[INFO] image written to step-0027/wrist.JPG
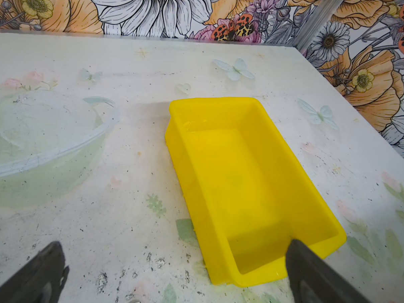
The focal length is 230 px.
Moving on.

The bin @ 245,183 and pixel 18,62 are 18.0in apart.
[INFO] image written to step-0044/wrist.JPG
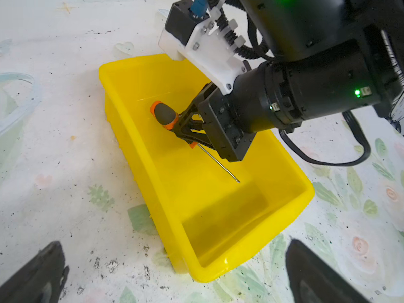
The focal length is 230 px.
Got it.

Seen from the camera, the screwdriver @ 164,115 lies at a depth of 12.4in.
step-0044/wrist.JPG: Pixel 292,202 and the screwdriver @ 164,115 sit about 7.4in from each other.
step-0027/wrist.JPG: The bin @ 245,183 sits 16.0in from the camera.
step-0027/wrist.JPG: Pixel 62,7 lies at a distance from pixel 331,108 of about 27.9in.
